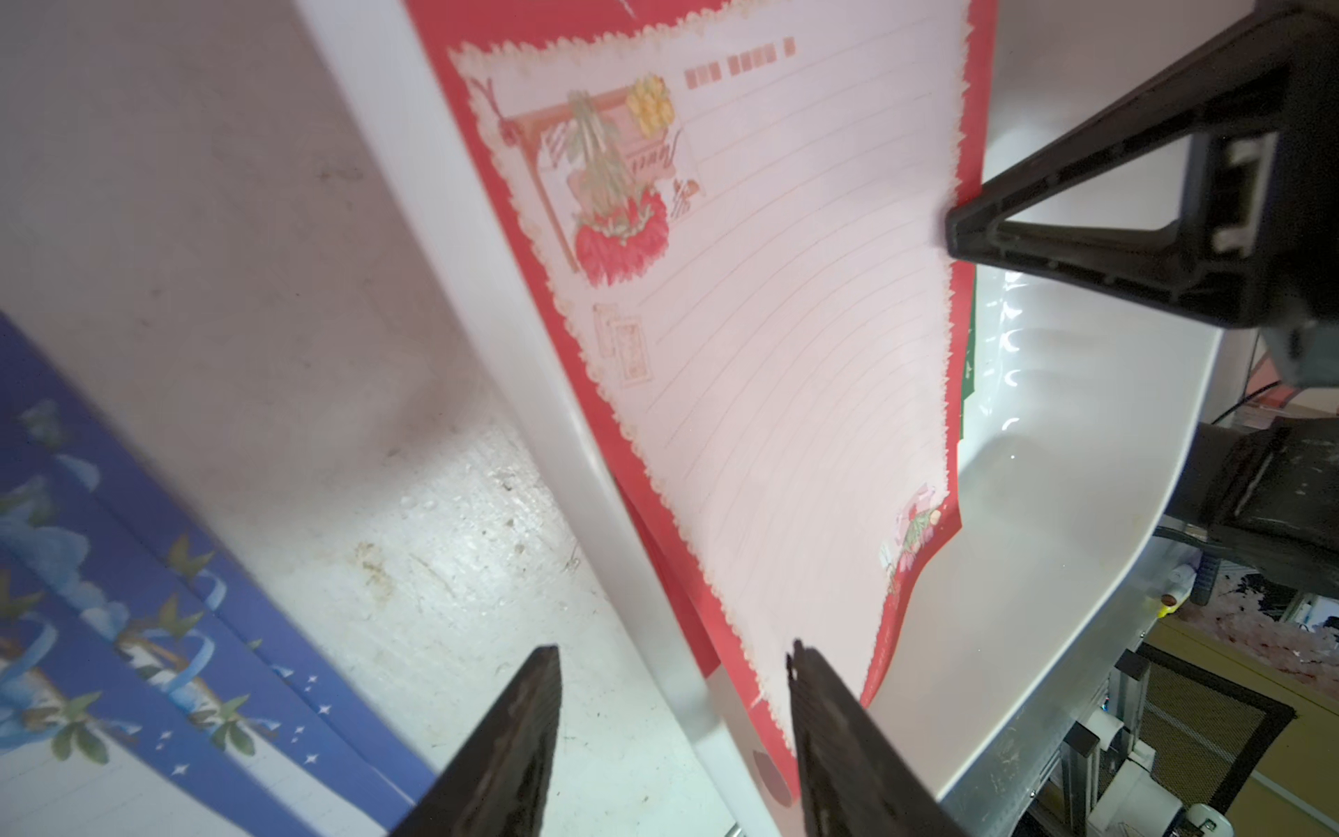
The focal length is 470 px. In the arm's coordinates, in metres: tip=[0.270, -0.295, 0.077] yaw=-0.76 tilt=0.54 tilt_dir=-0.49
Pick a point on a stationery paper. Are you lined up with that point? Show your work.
Stationery paper: at (727, 161)
Going straight down, the gripper lands at: (672, 675)
Error right in the image ~ 0.042 m
Error up in the image ~ 0.097 m
Image right, in the arm's axes = (cos(yaw), sin(yaw)) = (cos(-0.76), sin(-0.76)) = (0.725, -0.689)
Image up, in the arm's axes = (-sin(yaw), cos(yaw)) = (0.689, 0.725)
Move = error right * image right + error up * image up = 0.042 * (0.725, -0.689) + 0.097 * (0.689, 0.725) = (0.097, 0.041) m
Target = tip + move = (0.270, -0.295) + (0.097, 0.041) = (0.367, -0.254) m
Distance to move = sqrt(0.097**2 + 0.041**2) = 0.105 m
Lined up (within 0.02 m)? 0.105 >= 0.02, so no
